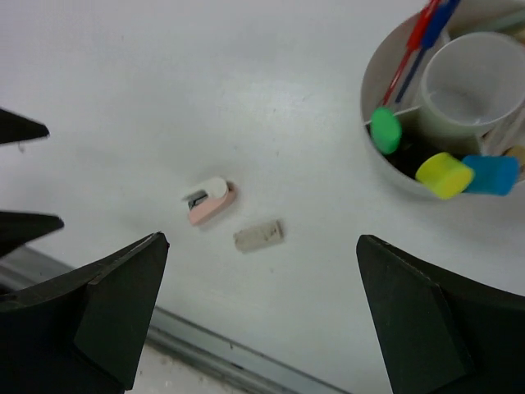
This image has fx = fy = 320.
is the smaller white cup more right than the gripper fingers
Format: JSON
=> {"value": true}
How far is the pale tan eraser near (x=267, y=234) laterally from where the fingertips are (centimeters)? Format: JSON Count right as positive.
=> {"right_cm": 0.7}
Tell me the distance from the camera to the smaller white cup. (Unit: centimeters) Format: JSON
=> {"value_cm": 24.4}
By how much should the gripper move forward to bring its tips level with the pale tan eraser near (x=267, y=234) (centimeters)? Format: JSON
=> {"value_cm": 12.0}
